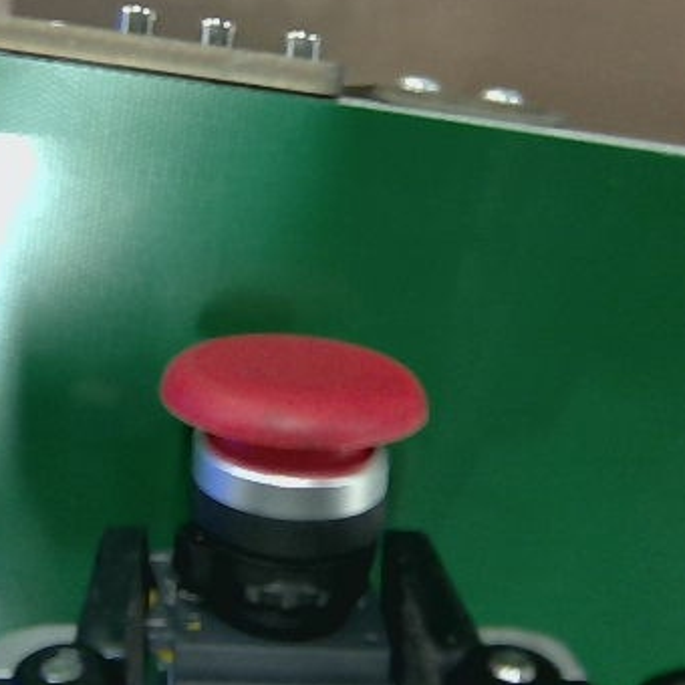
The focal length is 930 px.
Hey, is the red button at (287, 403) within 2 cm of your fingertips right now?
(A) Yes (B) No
B

